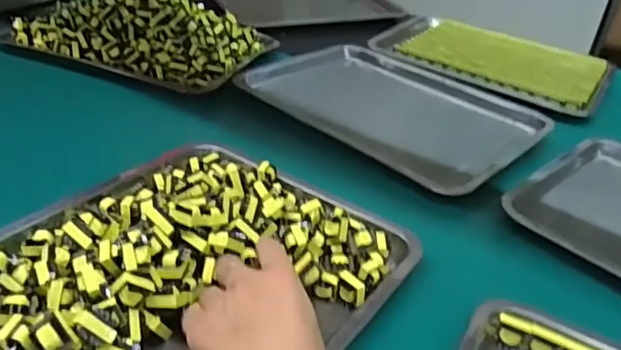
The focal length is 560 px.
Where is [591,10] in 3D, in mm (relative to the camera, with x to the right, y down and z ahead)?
(1269, -744, 2536)

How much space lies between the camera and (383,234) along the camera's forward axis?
533 mm

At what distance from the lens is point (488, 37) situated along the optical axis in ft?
3.617

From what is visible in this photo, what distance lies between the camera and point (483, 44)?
3.544 feet

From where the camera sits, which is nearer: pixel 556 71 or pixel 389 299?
pixel 389 299

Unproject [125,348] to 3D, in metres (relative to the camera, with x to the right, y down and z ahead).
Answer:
(-0.122, 0.114, 0.369)

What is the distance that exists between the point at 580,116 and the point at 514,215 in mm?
361

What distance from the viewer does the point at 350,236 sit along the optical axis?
0.516m

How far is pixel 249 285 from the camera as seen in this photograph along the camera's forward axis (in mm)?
376

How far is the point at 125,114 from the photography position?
2.465 ft

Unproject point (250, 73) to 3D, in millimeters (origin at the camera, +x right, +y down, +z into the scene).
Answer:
(-89, -151, 840)

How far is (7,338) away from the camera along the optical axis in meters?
0.345

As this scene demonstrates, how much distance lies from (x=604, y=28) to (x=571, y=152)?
2.130m

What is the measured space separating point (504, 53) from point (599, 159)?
1.189 feet

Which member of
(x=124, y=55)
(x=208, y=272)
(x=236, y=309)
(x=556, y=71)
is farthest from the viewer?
(x=556, y=71)

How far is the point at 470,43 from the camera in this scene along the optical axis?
3.554ft

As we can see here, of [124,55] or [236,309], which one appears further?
[124,55]

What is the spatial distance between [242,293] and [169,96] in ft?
1.567

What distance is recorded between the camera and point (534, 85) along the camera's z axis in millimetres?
926

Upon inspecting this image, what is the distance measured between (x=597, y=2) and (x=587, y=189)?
2.163 m

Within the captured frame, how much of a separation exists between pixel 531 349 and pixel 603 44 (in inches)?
99.59

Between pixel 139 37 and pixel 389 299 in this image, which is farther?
pixel 139 37

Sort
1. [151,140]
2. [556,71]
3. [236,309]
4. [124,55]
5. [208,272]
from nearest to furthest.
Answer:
[236,309] < [208,272] < [151,140] < [124,55] < [556,71]
